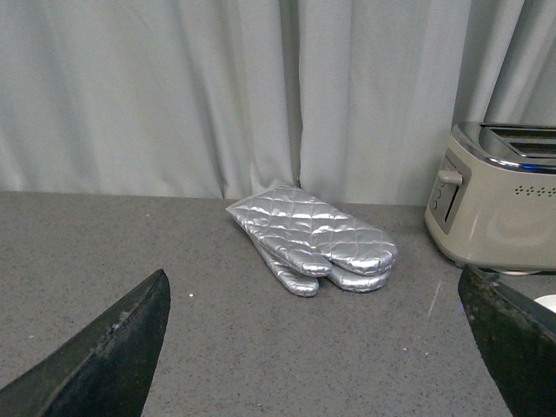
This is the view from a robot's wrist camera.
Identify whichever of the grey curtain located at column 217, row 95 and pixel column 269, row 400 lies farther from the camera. The grey curtain located at column 217, row 95
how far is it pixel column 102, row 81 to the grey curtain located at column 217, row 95 ~19.3 centimetres
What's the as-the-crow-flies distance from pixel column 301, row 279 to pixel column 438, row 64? ~39.3 centimetres
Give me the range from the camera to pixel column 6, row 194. ~68.6 centimetres
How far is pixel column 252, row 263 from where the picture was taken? ~53.3 centimetres
